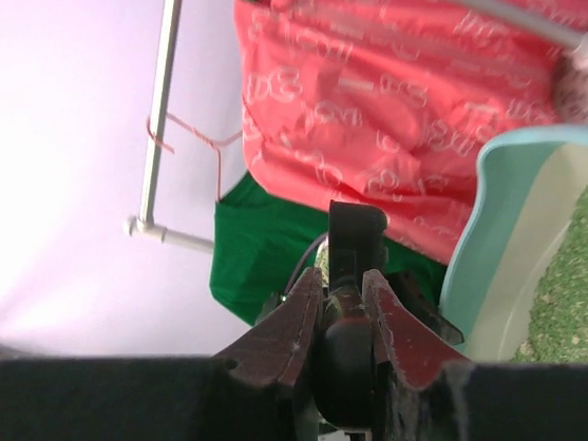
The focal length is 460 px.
Operator: Which would the camera see as farther away: the scoop handle @ (x=357, y=234) or the surface at (x=109, y=204)?
Robot: My answer is the surface at (x=109, y=204).
Operator: How long would a straight line from the surface at (x=150, y=342) to the scoop handle @ (x=357, y=234) be? Roughly is fine.
Robot: About 91 centimeters, straight-line.
Operator: Find the distance between the surface at (x=374, y=36) and the camera. Roughly is fine.
Robot: Somewhere near 54 centimeters.
Operator: Depth estimate for the surface at (x=413, y=361), please. Roughly is fine.
Robot: That's 8 centimeters.
Operator: Give the depth of the surface at (x=391, y=125) relative to the camera. Roughly is fine.
Robot: Approximately 56 centimeters.
Operator: Based on this photo, what's the distance between the surface at (x=109, y=204) and the surface at (x=374, y=36)? Roughly is fine.
Robot: I'd say 57 centimeters.
